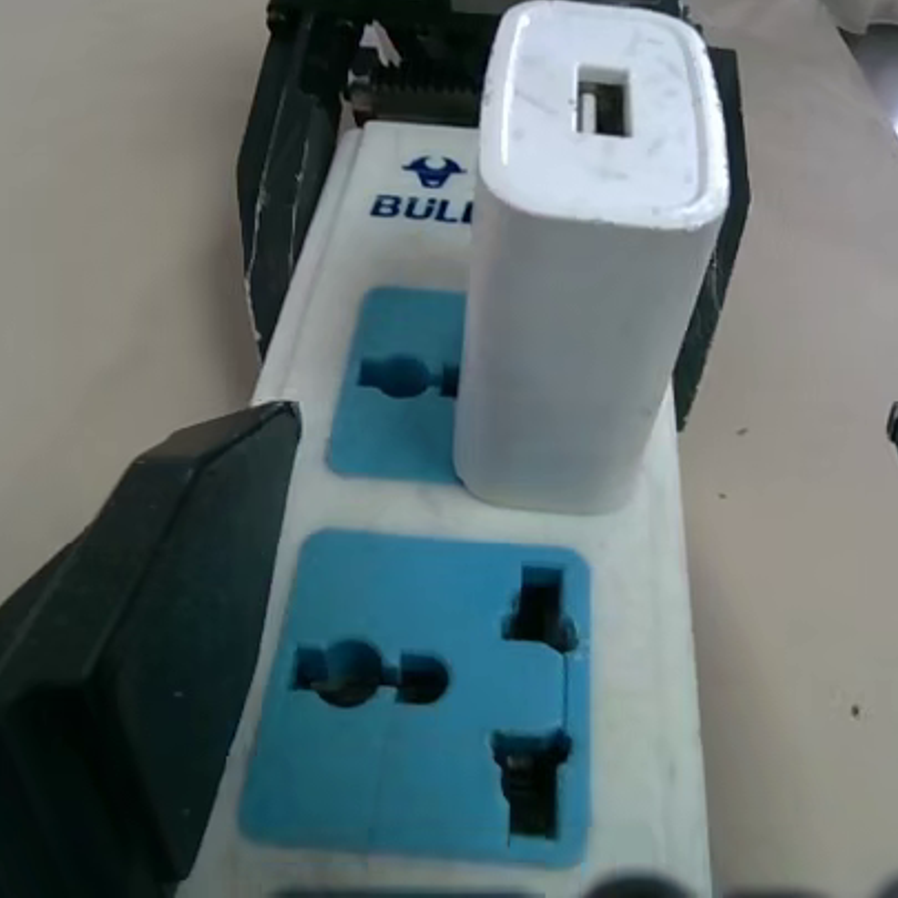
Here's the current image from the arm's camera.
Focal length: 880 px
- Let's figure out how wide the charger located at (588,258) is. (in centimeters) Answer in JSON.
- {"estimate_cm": 2}
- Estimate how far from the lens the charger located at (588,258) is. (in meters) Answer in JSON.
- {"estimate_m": 0.08}
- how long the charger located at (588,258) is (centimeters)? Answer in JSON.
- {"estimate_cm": 6}
